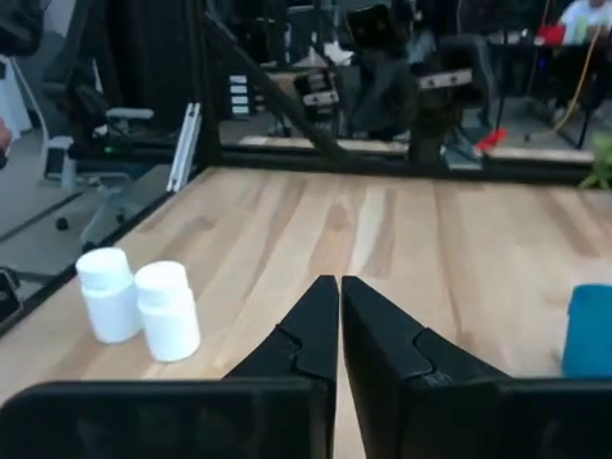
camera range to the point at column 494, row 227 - 50.9 cm
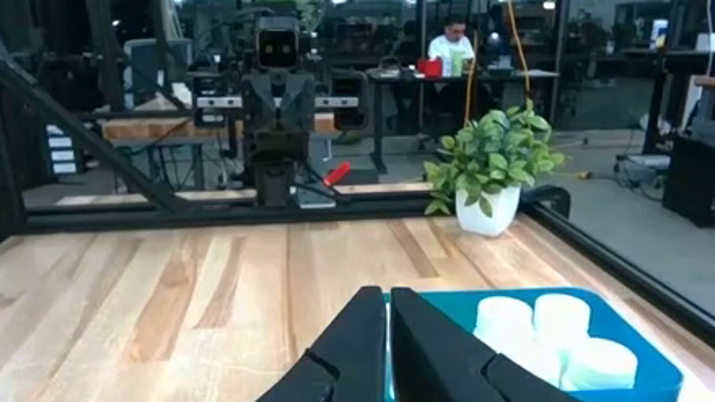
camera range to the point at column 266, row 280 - 57.9 cm
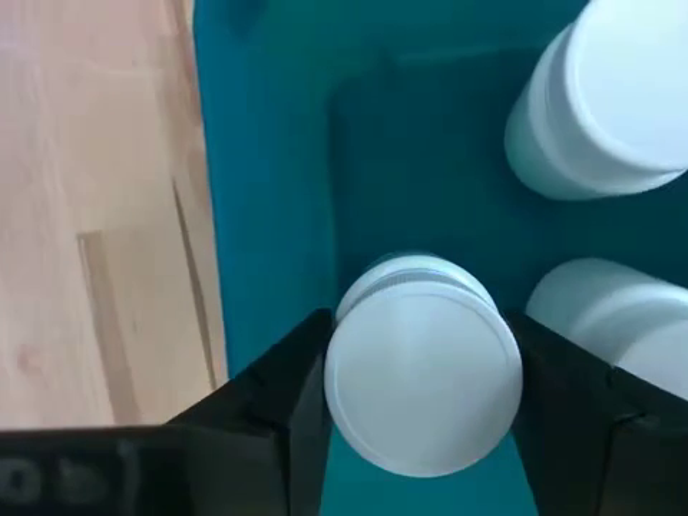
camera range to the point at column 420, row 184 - 15.8 cm
